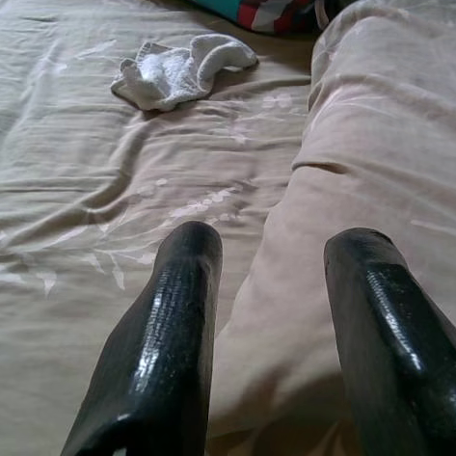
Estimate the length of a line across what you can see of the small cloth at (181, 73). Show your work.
True span: about 21.5 cm
Opposite edges: (112, 83), (254, 63)
Apparent span = sqrt((254 - 112)^2 + (83 - 63)^2) = 143 px
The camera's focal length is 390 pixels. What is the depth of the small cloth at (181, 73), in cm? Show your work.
Depth = focal length * true span / apparent span = 390 * 21.5 / 143 = 58.6 cm
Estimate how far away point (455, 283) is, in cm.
18.2
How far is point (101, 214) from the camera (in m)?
0.389
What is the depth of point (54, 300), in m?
0.314
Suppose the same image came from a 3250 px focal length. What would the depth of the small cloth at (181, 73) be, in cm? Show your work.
Depth = focal length * true span / apparent span = 3250 * 21.5 / 143 = 488.6 cm
